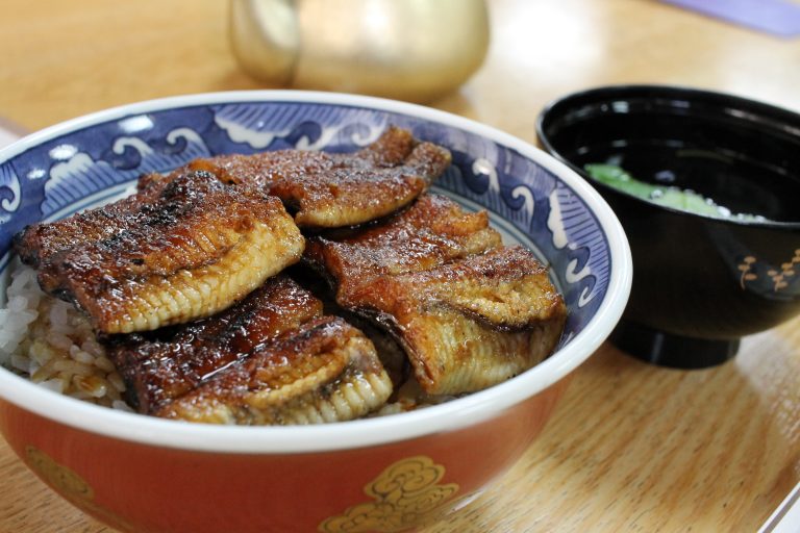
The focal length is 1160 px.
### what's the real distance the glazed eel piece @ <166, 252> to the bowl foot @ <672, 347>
They're about 8.1 inches apart.

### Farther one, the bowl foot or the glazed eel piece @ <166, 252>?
The bowl foot.

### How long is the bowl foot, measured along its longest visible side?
Roughly 1.9 inches at its longest.

